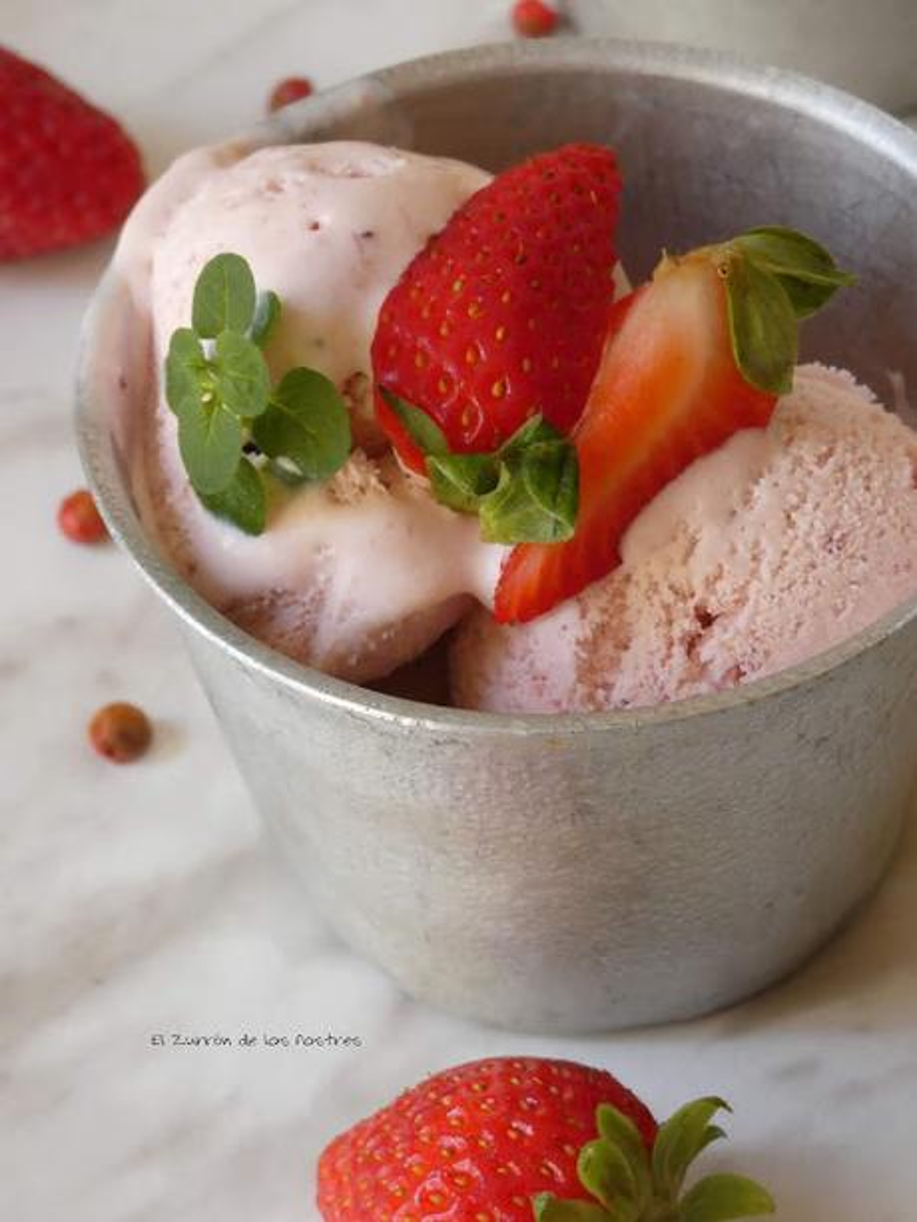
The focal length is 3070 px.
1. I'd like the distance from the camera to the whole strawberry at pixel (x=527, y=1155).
10.8 in
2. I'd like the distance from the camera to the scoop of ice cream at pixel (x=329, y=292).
11.2 in
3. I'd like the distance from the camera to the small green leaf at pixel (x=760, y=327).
10.7 in
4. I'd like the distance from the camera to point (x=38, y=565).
14.1 in
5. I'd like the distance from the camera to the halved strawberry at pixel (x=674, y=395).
10.9 in
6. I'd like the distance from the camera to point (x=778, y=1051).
12.1 in
